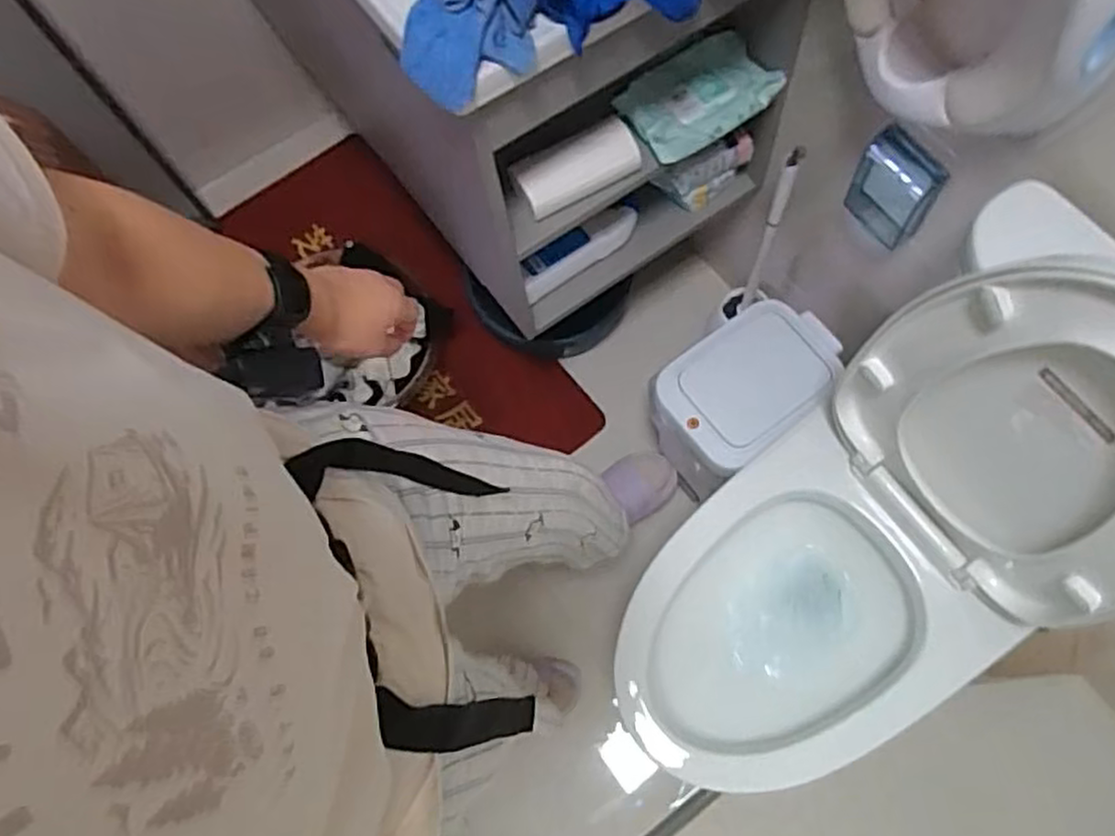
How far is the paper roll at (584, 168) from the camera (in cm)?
90.6
